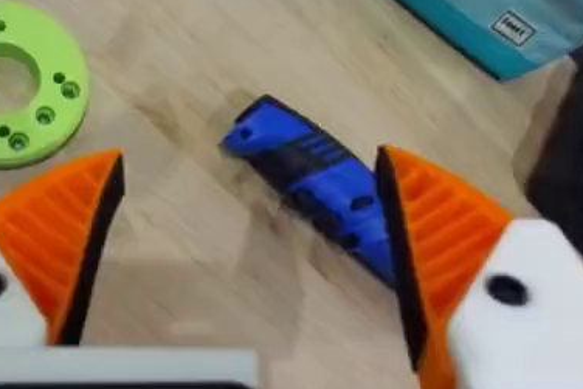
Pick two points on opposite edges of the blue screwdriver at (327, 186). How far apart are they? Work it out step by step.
Physical size ≈ 5.0 cm
Edge pixels: (302, 217), (354, 156)
Size in the image = √((354 - 302)² + (217 - 156)²) = 80 px
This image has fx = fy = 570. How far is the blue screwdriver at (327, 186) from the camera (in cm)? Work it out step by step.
Distance = focal length × physical size / size in the image = 570 × 5.0 / 80 = 35.6 cm
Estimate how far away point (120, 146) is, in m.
0.328
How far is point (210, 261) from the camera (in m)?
0.336
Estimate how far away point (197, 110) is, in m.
0.352
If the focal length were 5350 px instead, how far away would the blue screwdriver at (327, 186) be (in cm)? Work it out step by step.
Distance = focal length × physical size / size in the image = 5350 × 5.0 / 80 = 334.4 cm
